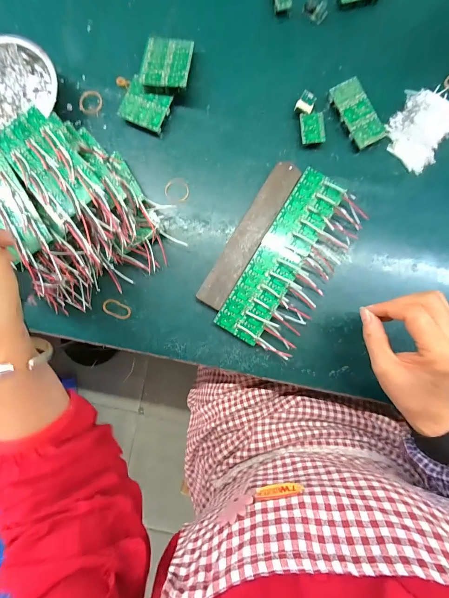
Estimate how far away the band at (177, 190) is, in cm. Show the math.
Edges: (177, 177), (177, 203)
Physical span ≈ 3.3 cm
Span in pixels = 203 − 177 = 26 px
Focal length ≈ 280 px
Distance from the camera = focal length × physical span / span in pixels = 280 × 3.3 / 26 = 35.5 cm
